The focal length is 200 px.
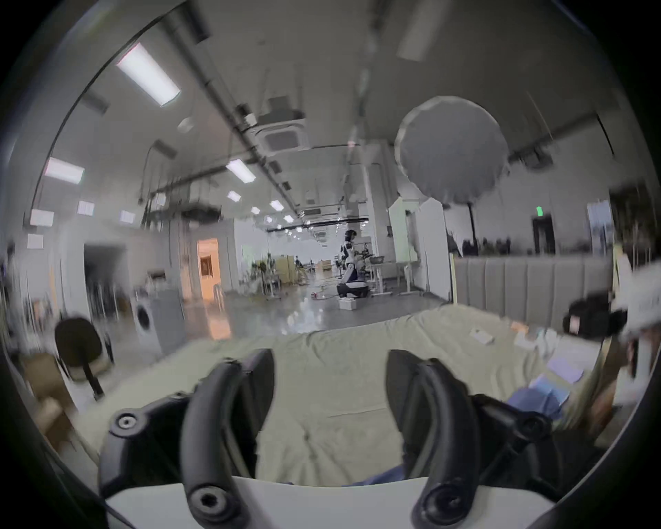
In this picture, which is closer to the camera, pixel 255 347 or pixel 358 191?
pixel 255 347

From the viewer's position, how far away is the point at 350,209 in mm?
7904

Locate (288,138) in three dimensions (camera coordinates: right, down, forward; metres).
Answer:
(-0.784, -2.356, 3.118)

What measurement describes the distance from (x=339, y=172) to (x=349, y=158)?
162.1 cm

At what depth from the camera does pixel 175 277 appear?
5.851 m

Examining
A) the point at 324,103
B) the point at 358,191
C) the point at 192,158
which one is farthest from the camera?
the point at 358,191

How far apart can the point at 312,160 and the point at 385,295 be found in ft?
19.404

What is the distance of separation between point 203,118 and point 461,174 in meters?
6.087

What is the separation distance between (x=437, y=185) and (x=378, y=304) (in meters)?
2.614

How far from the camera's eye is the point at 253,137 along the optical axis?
285.9cm

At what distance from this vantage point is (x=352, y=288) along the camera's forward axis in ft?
13.865

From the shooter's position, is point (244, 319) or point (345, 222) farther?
point (345, 222)

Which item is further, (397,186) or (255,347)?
(397,186)

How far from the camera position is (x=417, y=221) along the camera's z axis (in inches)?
149.77

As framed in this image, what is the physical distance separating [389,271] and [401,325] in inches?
196.50

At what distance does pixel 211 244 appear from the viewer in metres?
6.629

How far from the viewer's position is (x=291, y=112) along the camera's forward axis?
2.686 meters

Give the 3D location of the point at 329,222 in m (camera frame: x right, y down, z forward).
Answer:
(-0.062, -1.734, 7.899)

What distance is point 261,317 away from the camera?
3.732m

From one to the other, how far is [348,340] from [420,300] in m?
2.727

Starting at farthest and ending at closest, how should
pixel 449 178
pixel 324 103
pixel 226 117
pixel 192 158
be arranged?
pixel 192 158, pixel 324 103, pixel 226 117, pixel 449 178

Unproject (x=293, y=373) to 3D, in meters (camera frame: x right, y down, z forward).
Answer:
(-0.153, 0.448, 0.726)

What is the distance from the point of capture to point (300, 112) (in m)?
2.693
